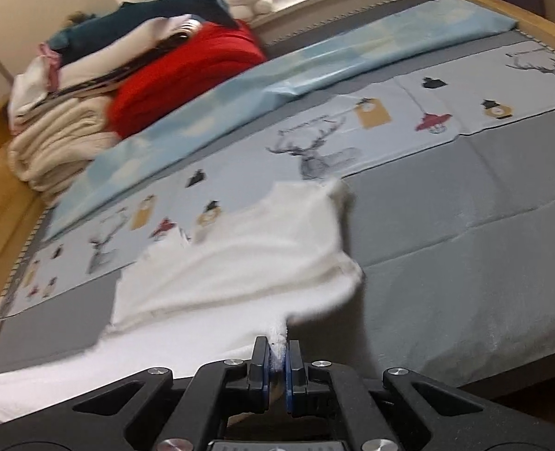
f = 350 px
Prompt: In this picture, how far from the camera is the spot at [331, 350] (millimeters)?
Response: 393 millimetres.

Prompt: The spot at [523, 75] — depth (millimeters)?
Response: 586 millimetres.

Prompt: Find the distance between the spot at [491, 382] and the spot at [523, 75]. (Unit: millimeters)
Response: 673 millimetres.

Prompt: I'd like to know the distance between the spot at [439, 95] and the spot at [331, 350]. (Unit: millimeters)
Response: 580 millimetres.

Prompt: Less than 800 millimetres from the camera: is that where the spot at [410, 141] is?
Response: Yes.

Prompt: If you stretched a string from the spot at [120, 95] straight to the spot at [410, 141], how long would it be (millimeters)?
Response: 1028 millimetres.

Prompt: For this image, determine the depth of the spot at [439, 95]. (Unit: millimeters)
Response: 657 millimetres.

